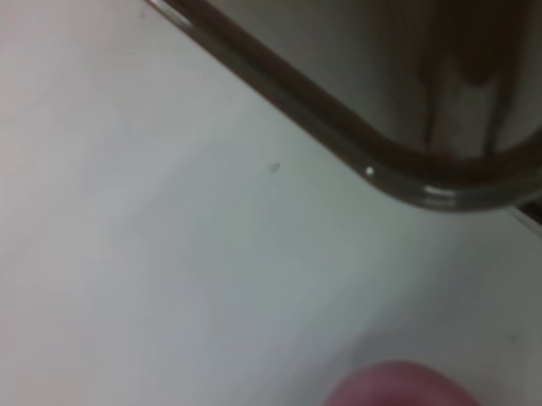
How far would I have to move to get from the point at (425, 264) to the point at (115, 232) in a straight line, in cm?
Approx. 14.6 centimetres
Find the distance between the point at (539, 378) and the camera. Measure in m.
Approx. 0.260 metres
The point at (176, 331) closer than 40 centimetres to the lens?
Yes
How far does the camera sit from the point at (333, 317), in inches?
Approx. 11.2 inches
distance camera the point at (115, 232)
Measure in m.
Approx. 0.317 metres
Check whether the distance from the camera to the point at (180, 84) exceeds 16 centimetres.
Yes
